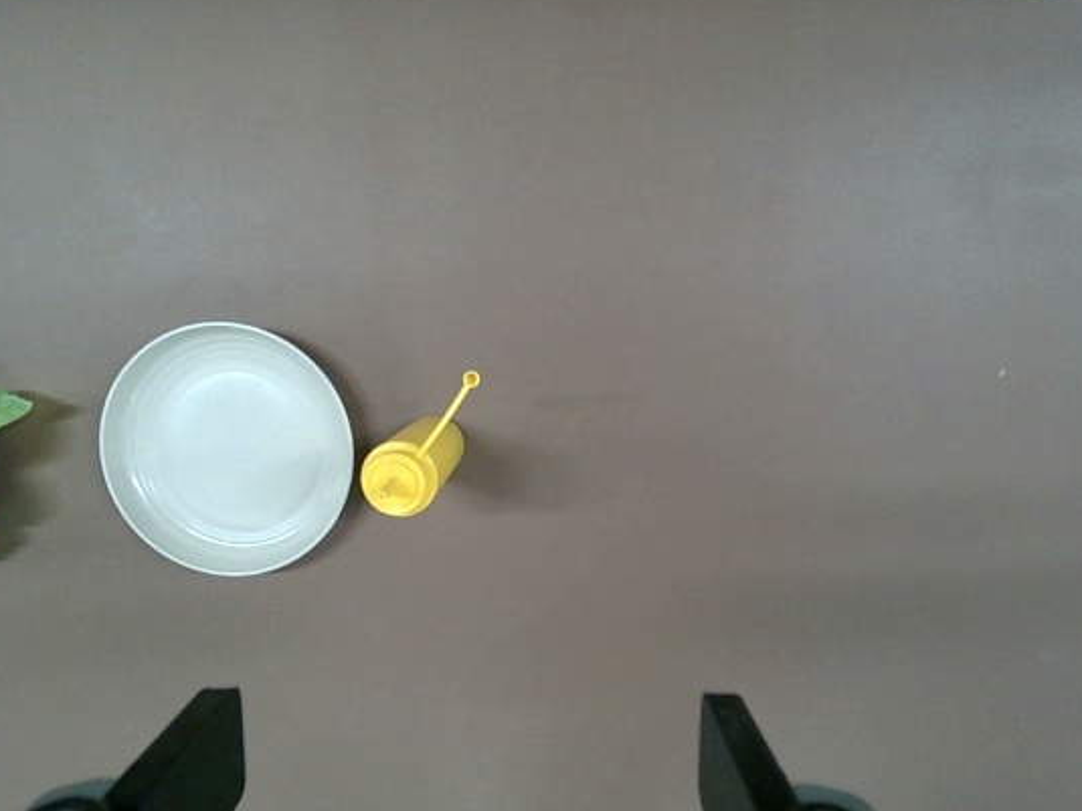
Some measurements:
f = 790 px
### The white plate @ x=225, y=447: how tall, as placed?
0.019 meters

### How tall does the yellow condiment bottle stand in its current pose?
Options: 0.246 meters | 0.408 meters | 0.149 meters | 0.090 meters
0.149 meters

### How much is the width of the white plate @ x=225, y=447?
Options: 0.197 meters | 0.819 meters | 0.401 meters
0.197 meters

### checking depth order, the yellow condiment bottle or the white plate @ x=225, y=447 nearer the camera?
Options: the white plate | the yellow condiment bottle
the yellow condiment bottle

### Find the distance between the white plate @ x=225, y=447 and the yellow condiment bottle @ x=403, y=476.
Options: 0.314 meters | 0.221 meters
0.221 meters

